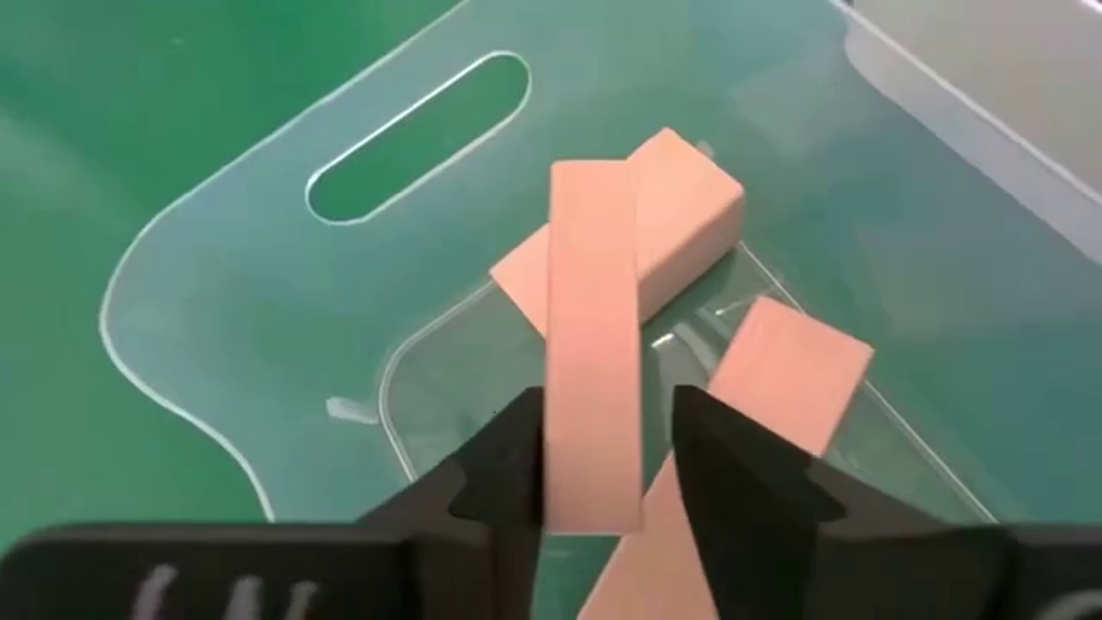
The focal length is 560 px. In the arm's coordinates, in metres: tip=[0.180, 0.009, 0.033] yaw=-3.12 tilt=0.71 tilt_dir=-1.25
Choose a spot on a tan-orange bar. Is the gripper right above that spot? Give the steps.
Tan-orange bar: at (591, 328)
Spot straight below the gripper: (607, 407)
Gap right in the picture ≈ 0.001 m
Gap up in the picture ≈ 0.011 m
Picture right, in the arm's axes = (cos(yaw), sin(yaw)) = (cos(-3.12), sin(-3.12)) = (-1.000, -0.022)
Picture up, in the arm's axes = (-sin(yaw), cos(yaw)) = (0.022, -1.000)
Move = gap right × picture right + gap up × picture up = 0.001 × (-1.000, -0.022) + 0.011 × (0.022, -1.000) = (-0.001, -0.011) m
Target = tip + move = (0.180, 0.009) + (-0.001, -0.011) = (0.179, -0.002) m
Distance to move = √((-0.001)² + (-0.011)²) = 0.011 m
Lined up (within 0.02 m)? 0.011 < 0.02, so yes
